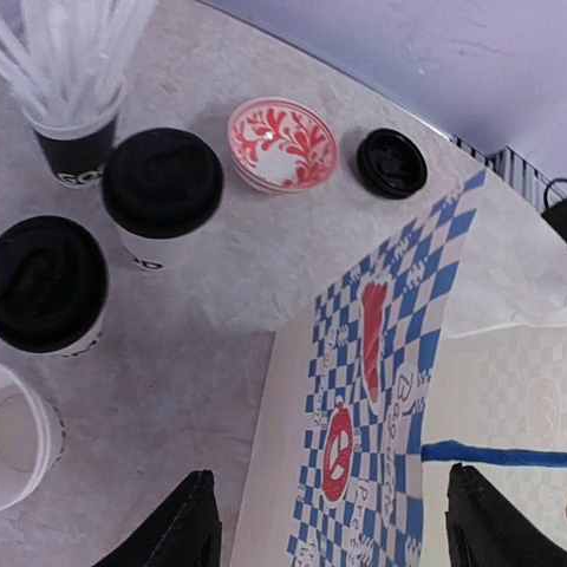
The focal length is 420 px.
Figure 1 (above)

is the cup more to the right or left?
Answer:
Left.
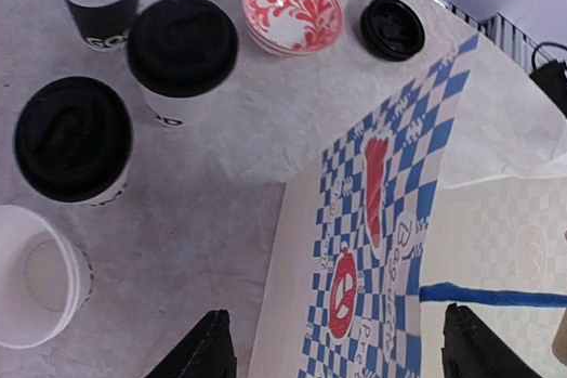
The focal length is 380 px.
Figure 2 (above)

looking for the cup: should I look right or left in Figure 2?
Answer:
Left.
